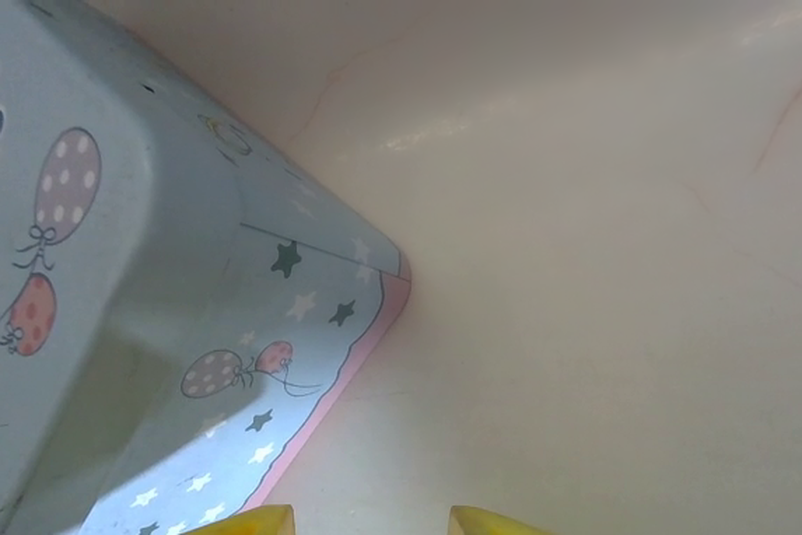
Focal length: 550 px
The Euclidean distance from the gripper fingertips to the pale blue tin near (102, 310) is 5.6 centimeters.
